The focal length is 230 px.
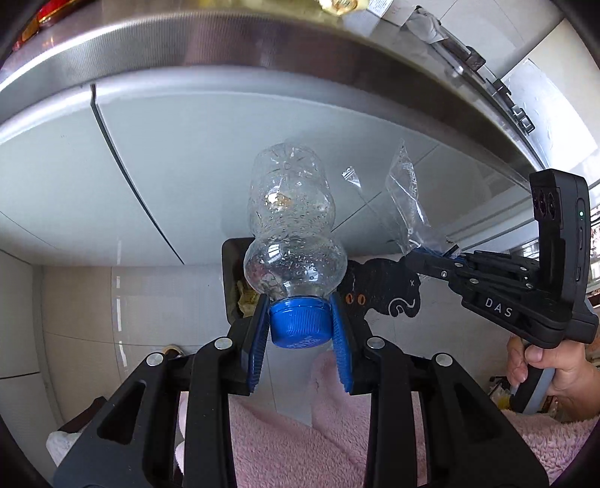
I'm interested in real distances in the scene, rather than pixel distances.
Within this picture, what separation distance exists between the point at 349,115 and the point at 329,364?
2.249 feet

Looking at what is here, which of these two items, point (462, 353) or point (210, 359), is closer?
point (210, 359)

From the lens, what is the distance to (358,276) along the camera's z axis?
3.201 ft

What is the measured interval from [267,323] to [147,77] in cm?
19.6

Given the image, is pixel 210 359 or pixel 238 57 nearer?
pixel 210 359

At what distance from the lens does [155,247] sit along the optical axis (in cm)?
47.9

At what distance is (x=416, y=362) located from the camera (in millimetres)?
68

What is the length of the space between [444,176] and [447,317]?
1108 millimetres

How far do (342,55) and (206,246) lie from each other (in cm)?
51.4

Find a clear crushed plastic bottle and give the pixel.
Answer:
(292, 224)

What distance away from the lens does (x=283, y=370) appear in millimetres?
761

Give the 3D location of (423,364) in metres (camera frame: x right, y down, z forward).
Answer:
(0.045, 0.044, 0.066)

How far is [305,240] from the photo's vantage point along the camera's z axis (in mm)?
113

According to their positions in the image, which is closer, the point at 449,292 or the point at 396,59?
the point at 396,59

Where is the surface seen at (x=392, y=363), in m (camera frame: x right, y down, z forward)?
(0.031, 0.040, 0.064)

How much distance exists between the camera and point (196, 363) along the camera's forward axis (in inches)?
2.54

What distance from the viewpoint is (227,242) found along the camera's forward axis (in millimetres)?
489

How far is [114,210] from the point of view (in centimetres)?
28.2
